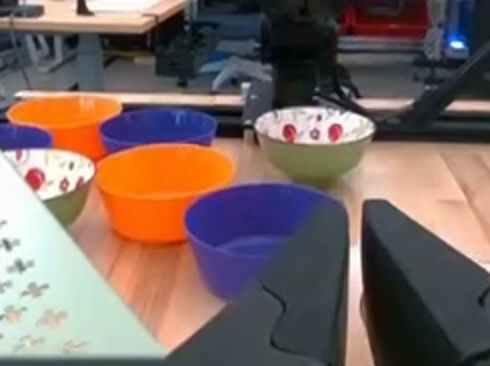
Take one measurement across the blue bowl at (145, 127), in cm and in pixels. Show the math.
Real size ≈ 12.1 cm
Edge pixels: (100, 134), (216, 123)
Size in the image = √((216 - 100)² + (134 - 123)²) = 117 px
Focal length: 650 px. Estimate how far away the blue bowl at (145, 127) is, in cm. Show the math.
Depth = focal length · real size / size in the image = 650 · 12.1 / 117 = 67.2 cm
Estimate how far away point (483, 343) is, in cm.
6.1
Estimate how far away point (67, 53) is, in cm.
281.6
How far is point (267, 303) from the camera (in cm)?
7.0
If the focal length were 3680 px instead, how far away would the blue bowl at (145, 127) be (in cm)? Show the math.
Depth = focal length · real size / size in the image = 3680 · 12.1 / 117 = 380.6 cm
